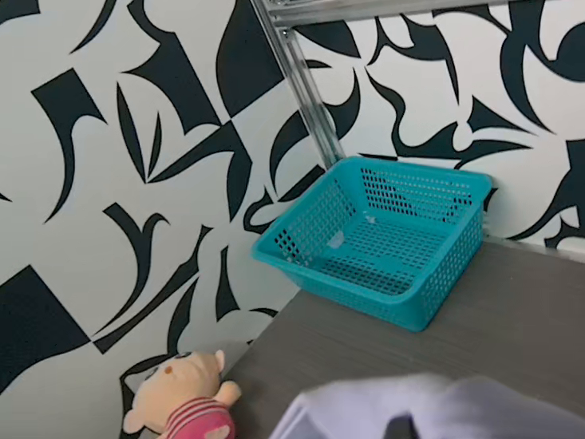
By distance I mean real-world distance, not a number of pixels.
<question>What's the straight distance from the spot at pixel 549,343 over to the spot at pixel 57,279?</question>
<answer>Roughly 652 millimeters</answer>
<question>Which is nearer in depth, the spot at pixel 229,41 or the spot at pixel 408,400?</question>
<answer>The spot at pixel 408,400</answer>
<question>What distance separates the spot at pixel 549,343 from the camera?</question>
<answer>Roughly 667 millimeters</answer>
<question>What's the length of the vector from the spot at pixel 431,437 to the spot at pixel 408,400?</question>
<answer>Roughly 17 millimeters</answer>
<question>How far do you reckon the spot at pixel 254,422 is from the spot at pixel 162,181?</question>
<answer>Roughly 354 millimeters</answer>
